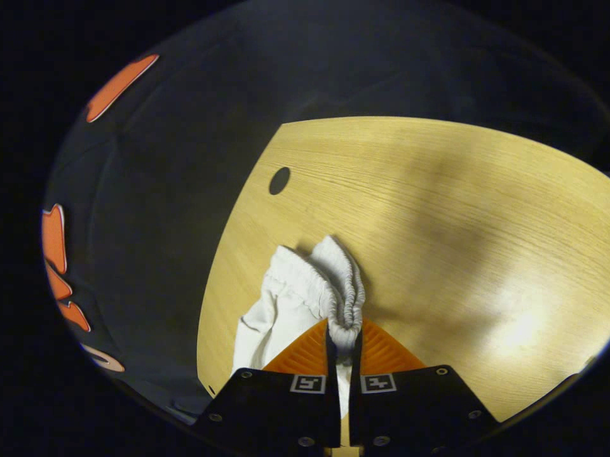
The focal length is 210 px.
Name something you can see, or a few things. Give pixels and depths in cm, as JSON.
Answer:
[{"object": "white trousers", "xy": [288, 304], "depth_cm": 20.4}, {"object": "booth wall", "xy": [173, 190], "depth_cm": 36.9}]

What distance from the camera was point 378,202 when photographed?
19.4 centimetres

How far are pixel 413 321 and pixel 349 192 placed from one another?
167mm

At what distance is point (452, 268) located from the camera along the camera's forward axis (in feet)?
0.411

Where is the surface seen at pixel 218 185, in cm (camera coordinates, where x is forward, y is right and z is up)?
(42.8, -20.0, 11.1)

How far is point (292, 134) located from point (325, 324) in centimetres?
39.5

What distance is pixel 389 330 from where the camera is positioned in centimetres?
14.6

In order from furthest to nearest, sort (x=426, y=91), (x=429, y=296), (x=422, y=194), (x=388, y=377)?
(x=426, y=91), (x=422, y=194), (x=429, y=296), (x=388, y=377)

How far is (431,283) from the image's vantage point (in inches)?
5.31

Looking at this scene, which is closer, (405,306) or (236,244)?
(405,306)

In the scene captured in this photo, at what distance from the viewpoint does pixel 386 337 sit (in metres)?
0.095

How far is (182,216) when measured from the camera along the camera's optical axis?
0.402 metres

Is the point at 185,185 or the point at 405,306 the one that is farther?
the point at 185,185

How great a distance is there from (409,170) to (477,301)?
0.502 feet

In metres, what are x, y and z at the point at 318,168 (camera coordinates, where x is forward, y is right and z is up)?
(0.280, 0.017, 0.098)

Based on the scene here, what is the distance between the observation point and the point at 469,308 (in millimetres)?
105

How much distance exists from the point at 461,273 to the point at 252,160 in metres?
0.471

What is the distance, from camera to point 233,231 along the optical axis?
43.1 cm
